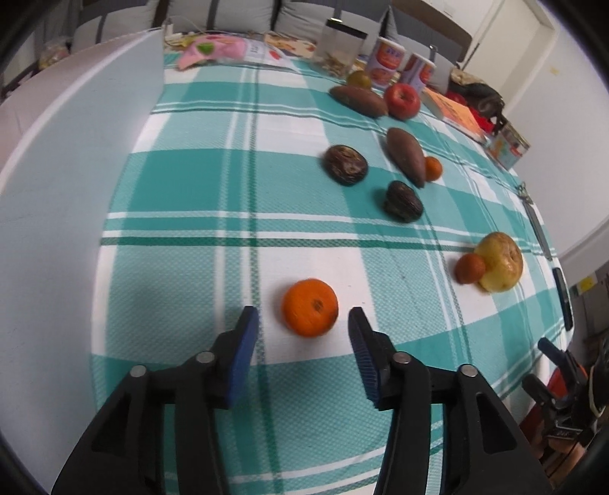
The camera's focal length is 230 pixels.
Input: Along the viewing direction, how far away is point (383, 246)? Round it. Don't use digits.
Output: Eighteen centimetres
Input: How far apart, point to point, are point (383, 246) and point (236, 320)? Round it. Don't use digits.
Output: Twelve centimetres
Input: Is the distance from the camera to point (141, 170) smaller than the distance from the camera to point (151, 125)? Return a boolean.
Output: True
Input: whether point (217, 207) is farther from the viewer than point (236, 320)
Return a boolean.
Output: True
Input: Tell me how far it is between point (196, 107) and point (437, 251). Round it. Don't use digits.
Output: Thirty centimetres
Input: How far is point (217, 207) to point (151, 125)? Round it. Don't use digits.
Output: Fifteen centimetres
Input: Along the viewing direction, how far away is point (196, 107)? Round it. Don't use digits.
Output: Twenty-two centimetres
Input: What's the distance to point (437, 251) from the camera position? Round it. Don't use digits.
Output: Twenty centimetres
